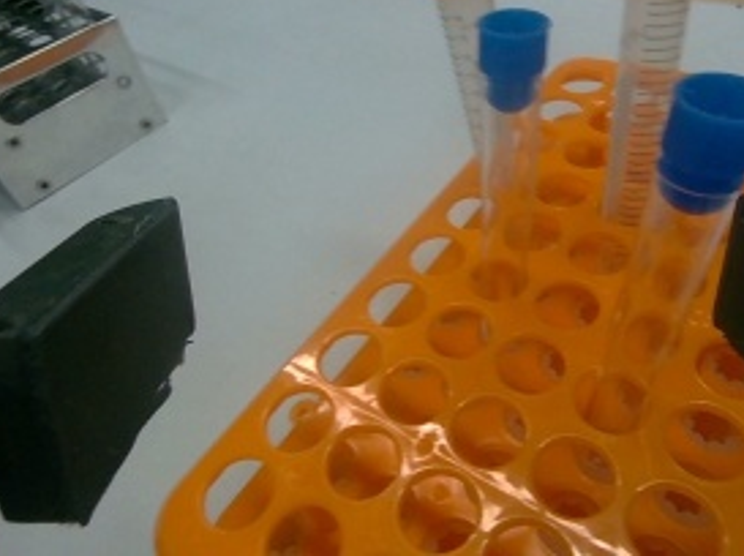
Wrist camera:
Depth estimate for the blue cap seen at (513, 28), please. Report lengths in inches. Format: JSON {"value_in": 5.3}
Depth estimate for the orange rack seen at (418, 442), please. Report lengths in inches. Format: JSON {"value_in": 5.8}
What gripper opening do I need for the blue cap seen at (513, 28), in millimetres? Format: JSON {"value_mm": 14}
